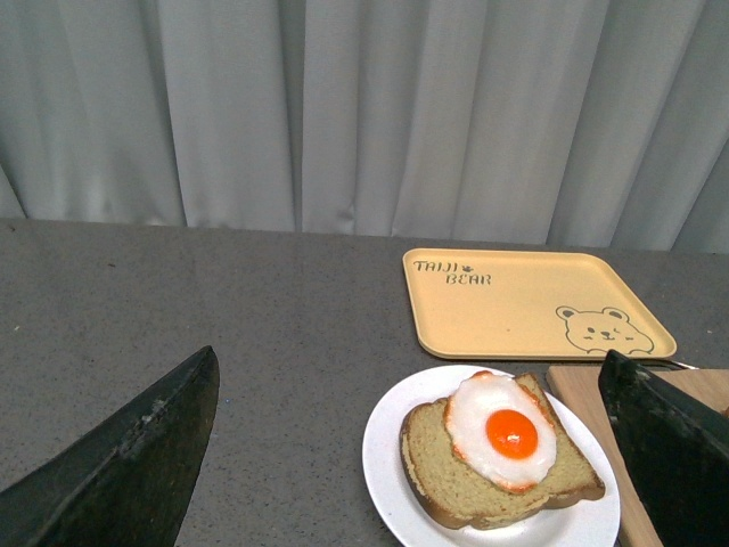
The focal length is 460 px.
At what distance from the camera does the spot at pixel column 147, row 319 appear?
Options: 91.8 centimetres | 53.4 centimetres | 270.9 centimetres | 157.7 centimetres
53.4 centimetres
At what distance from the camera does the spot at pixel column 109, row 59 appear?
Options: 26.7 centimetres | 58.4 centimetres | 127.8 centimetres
58.4 centimetres
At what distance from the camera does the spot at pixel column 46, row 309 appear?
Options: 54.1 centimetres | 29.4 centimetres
54.1 centimetres
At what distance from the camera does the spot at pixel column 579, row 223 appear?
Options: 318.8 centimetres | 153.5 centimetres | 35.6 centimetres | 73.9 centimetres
73.9 centimetres
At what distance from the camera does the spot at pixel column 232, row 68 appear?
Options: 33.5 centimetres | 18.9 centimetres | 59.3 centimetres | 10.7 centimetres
59.3 centimetres
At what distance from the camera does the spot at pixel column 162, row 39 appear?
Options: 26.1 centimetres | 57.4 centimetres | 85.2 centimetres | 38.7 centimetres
57.4 centimetres
